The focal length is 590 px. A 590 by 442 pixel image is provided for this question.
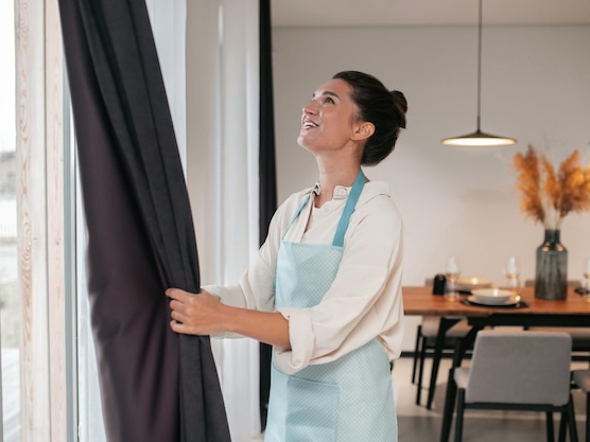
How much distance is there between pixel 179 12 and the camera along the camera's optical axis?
188 cm

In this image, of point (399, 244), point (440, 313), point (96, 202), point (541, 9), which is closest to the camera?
point (96, 202)

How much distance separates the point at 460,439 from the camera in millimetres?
2791

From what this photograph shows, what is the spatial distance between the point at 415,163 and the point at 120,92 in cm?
440

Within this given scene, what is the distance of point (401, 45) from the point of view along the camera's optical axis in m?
5.07

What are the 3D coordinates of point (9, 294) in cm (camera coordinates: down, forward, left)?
(15, 123, 60)

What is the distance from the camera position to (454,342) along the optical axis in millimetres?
3786

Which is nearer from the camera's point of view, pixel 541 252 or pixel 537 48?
pixel 541 252

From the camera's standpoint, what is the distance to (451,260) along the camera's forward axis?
11.2 feet

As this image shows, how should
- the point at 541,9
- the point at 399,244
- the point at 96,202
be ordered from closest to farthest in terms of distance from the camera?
the point at 96,202
the point at 399,244
the point at 541,9

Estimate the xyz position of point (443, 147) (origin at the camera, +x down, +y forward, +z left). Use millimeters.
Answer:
(-638, 5093, -1291)

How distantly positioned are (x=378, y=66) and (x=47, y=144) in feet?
13.5

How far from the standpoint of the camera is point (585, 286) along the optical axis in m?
3.58

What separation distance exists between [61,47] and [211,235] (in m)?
1.09

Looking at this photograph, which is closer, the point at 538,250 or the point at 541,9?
the point at 538,250

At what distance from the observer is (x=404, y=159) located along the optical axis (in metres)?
5.12

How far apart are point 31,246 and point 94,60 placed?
0.55 m

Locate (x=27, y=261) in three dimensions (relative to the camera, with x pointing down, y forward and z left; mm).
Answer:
(86, 1253, 570)

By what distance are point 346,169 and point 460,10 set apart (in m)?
3.62

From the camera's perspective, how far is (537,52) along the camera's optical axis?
16.4ft

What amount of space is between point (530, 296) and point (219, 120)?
2193mm

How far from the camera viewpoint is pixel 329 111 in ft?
4.78

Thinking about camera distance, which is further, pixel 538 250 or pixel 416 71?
pixel 416 71
